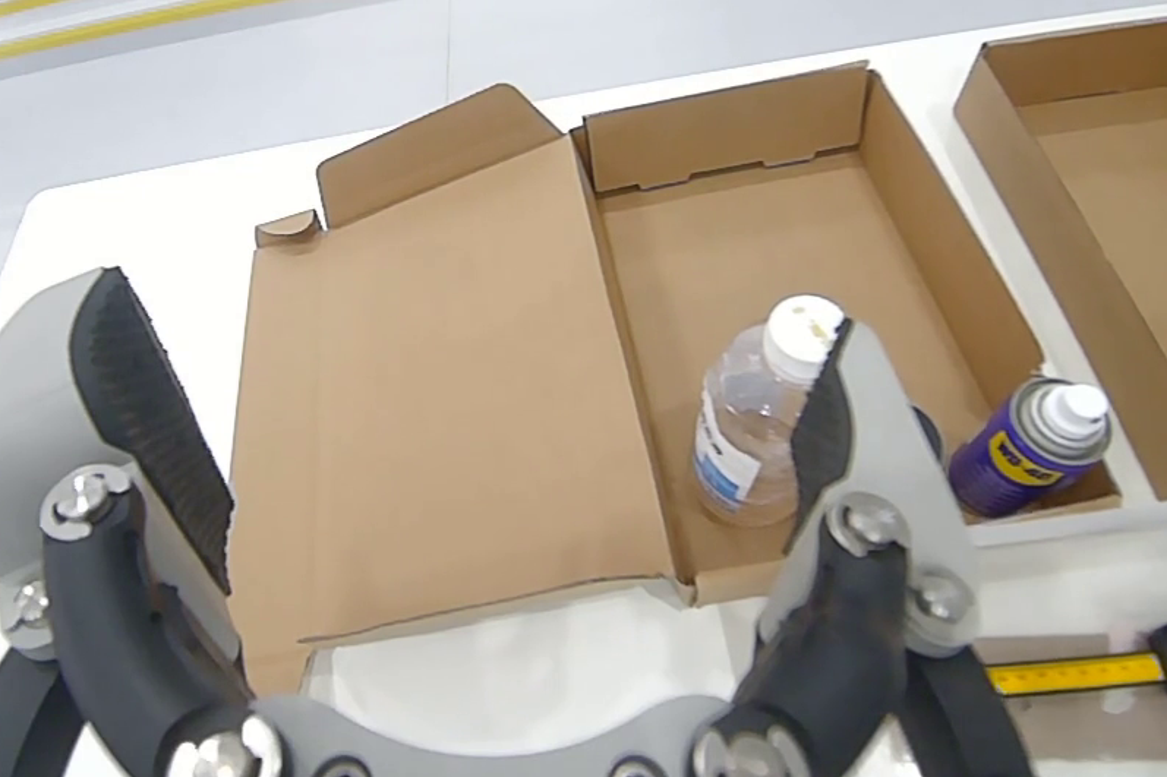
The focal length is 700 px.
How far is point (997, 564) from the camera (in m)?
0.369
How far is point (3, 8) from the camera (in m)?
2.421
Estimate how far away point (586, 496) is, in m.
0.368
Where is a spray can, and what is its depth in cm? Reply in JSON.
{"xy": [1028, 448], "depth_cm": 31.4}
